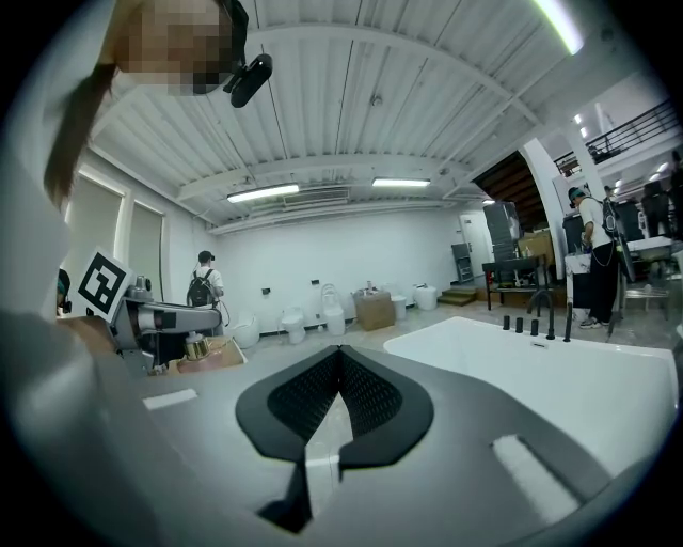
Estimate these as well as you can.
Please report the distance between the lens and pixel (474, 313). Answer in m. 2.357 metres
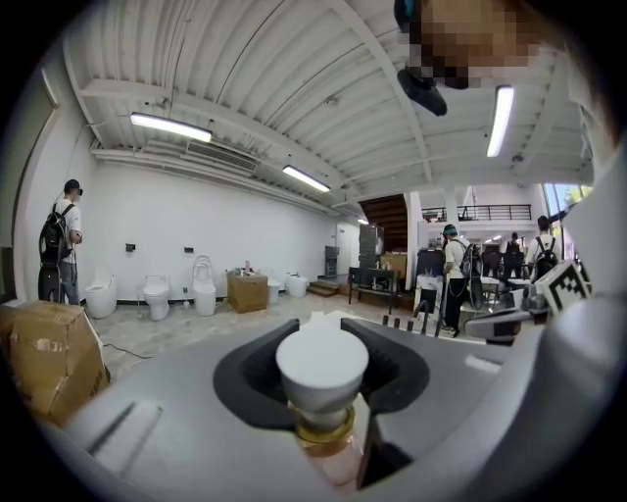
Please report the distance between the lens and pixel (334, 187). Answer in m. 3.530 metres
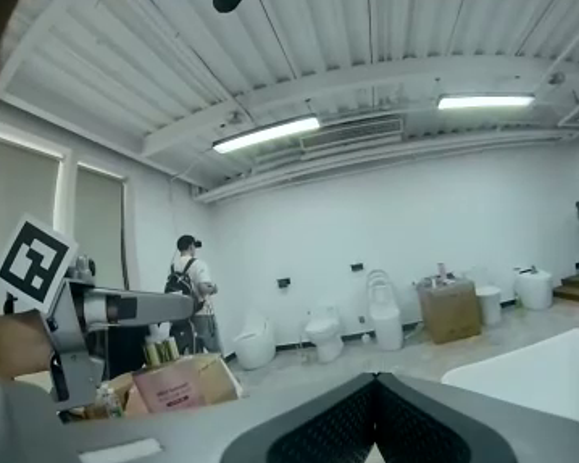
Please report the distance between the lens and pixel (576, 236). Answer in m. 2.039 metres
